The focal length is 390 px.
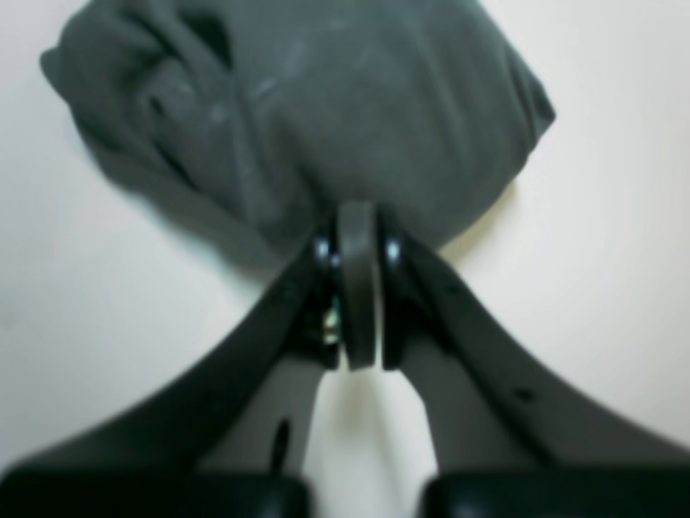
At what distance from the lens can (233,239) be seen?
0.19m

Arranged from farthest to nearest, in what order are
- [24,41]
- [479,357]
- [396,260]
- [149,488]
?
[24,41]
[396,260]
[479,357]
[149,488]

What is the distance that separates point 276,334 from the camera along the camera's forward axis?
0.07 meters

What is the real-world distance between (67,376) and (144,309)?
0.151 ft

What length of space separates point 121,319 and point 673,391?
12.01 inches

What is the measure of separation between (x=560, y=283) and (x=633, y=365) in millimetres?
69

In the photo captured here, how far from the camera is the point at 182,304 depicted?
0.634 feet

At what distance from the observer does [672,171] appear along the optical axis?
21.2 centimetres

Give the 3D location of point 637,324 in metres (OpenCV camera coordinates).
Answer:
(0.169, 0.038, 0.215)

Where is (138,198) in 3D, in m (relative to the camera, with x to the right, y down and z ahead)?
(-0.095, -0.028, 0.188)

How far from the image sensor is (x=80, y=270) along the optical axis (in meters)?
0.19

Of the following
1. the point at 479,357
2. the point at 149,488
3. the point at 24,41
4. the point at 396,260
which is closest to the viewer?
the point at 149,488

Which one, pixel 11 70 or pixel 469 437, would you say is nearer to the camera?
pixel 469 437

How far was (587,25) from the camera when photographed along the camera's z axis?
20.3 cm

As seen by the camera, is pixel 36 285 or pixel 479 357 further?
pixel 36 285

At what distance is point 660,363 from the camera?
218 millimetres

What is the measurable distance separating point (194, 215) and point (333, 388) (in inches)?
4.26

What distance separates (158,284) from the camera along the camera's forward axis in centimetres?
19.2

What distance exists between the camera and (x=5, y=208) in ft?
0.60

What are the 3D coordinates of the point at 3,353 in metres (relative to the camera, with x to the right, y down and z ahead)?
(-0.154, 0.043, 0.187)

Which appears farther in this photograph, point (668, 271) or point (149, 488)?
point (668, 271)

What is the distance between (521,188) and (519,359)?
164 millimetres

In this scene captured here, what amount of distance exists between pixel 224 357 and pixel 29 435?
18.8 centimetres
